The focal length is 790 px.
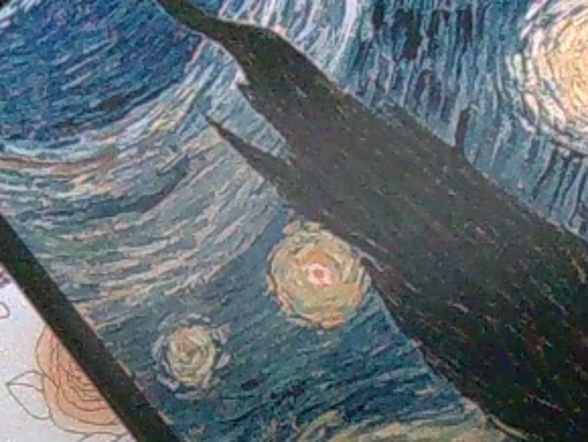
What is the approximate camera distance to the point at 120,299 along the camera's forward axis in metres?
0.12

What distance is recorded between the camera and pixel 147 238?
124 millimetres

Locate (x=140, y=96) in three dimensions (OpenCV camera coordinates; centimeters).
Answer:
(-2.4, -2.0, 13.1)

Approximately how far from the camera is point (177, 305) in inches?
4.71

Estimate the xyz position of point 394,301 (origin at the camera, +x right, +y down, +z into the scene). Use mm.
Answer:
(14, 11, 107)

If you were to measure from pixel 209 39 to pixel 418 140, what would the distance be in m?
0.04

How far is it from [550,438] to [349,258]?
0.04 metres

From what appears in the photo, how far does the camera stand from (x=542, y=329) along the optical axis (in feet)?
0.33

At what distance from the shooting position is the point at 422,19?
0.12m

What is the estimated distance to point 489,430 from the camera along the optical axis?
97mm

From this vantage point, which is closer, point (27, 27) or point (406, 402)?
point (406, 402)

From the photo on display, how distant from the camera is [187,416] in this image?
115mm

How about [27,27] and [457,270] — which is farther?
[27,27]

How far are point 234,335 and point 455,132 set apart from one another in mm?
43

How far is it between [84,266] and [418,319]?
5.3 centimetres

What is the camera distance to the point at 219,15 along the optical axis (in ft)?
0.43

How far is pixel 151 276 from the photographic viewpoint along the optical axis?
12.2 centimetres

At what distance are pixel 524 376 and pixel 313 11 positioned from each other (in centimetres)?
6.5

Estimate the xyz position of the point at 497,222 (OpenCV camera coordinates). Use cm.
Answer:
(2.8, 0.0, 10.4)

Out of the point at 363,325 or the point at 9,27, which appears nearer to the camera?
the point at 363,325

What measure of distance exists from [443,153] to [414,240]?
0.044 ft
